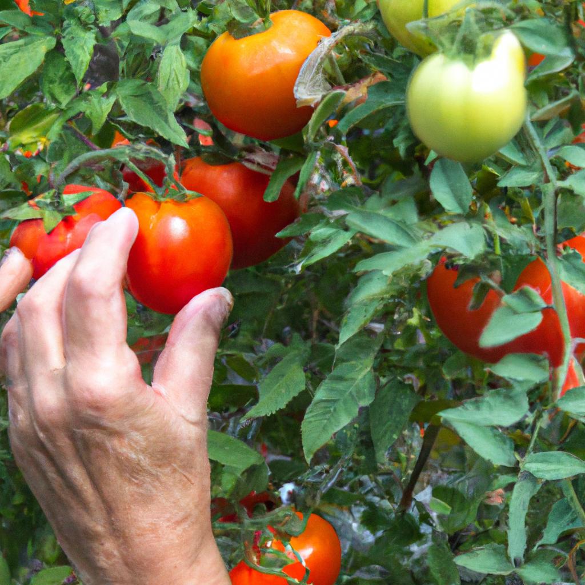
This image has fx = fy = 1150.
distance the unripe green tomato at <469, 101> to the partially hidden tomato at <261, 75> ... 172 mm
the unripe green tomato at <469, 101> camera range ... 574 mm
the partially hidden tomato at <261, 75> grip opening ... 74 mm
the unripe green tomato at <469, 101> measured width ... 64 mm
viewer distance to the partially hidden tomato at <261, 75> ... 703 mm
